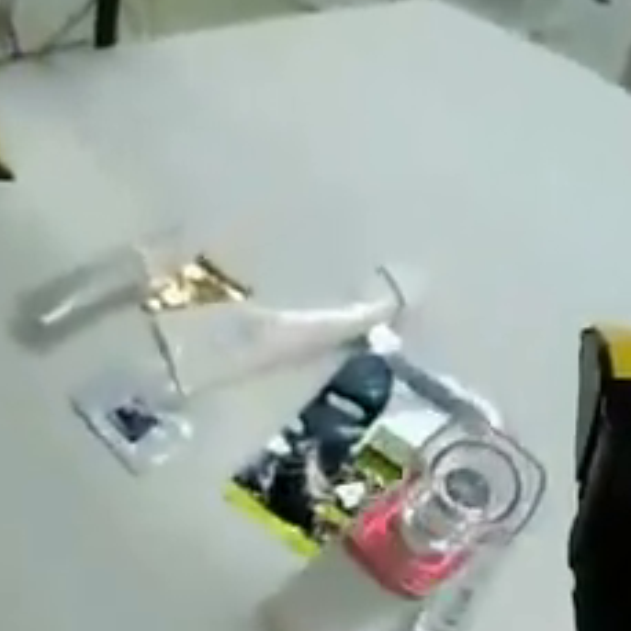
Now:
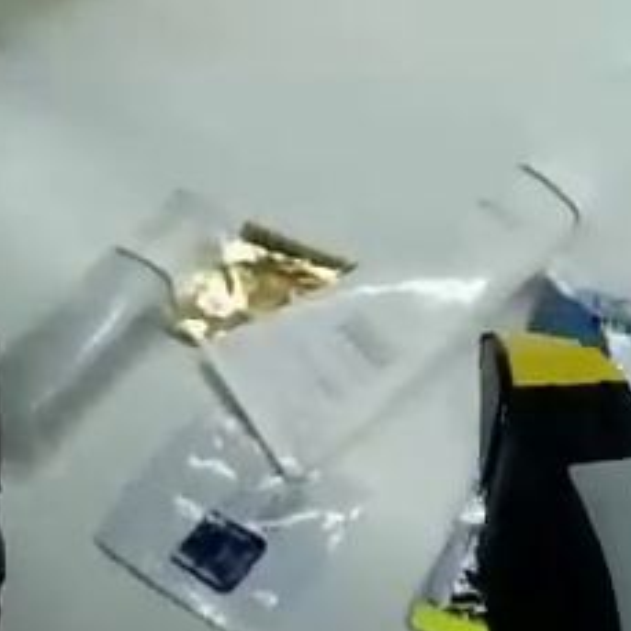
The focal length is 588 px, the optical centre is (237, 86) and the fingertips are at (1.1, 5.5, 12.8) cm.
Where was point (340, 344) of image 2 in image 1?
[232, 331]
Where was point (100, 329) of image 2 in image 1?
[100, 289]
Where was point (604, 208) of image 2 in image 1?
[435, 305]
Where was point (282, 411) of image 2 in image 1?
[187, 357]
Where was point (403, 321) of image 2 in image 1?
[271, 329]
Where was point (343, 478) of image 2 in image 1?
[212, 401]
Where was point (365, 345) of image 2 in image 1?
[245, 335]
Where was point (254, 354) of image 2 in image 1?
[183, 324]
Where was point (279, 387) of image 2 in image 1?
[191, 344]
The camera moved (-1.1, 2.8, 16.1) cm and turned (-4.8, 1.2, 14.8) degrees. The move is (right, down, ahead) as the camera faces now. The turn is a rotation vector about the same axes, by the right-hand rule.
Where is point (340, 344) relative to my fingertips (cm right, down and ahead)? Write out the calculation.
Same point in image 1: (232, 331)
Lens distortion: large, but it has little effect on this depth
With the camera's turn undone = (232, 331) rotated by (4.8, -1.2, -14.8) degrees = (275, 270)
Shift in y = 270 − 344 = -74 px
Pixels from centre = 270 − 86 = 184 px
Depth = (focal length × move down − pixels from centre × move ahead) ÷ shift = (588 × 2.8 − 184 × 16.1) ÷ (-74) = (1646.4 − 2962.4) ÷ (-74) = -1316 ÷ (-74) = 17.8 cm
Right of the camera ≈ 3.4 cm
Down from the camera ≈ 8.5 cm
Offset = (right, down, depth) − fingertips = (3.4, 8.5, 17.8) − (1.1, 5.5, 12.8) = (2.3, 3.0, 5.0) cm
Between the fingers? no
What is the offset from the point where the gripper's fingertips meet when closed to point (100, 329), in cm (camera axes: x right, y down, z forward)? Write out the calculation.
Same point in image 1: (100, 289)
Lens distortion: large, but it has little effect on this depth
With the camera's turn undone = (100, 289) rotated by (4.8, -1.2, -14.8) degrees = (140, 265)
Shift in y = 265 − 329 = -64 px
Pixels from centre = 265 − 86 = 179 px
Depth = (focal length × move down − pixels from centre × move ahead) ÷ shift = (588 × 2.8 − 179 × 16.1) ÷ (-64) = (1646.4 − 2881.9) ÷ (-64) = -1235.5 ÷ (-64) = 19.3 cm
Right of the camera ≈ -4.9 cm
Down from the camera ≈ 8.6 cm
Offset = (right, down, depth) − fingertips = (-4.9, 8.6, 19.3) − (1.1, 5.5, 12.8) = (-6.0, 3.1, 6.5) cm
Between the fingers? no
